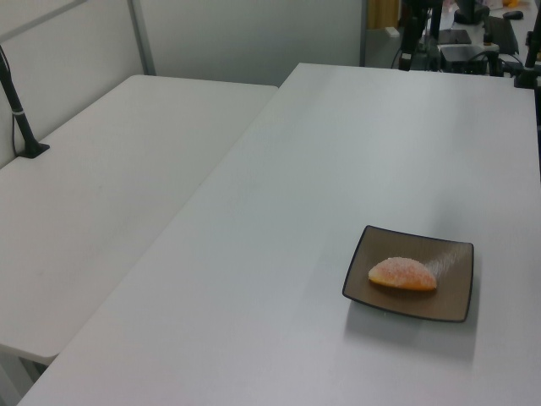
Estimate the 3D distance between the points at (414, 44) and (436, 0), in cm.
8.6
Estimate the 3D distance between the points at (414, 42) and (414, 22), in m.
0.035
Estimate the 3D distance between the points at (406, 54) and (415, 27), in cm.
5.8
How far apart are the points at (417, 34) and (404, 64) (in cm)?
6.9
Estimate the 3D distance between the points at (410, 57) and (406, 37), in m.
0.051
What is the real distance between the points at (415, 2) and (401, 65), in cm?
11.5
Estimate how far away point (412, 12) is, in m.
0.945
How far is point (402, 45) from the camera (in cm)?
94.9
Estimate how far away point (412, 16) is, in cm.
94.8
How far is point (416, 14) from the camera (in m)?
0.945
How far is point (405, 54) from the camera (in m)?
0.973
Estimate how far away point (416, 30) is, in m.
0.930
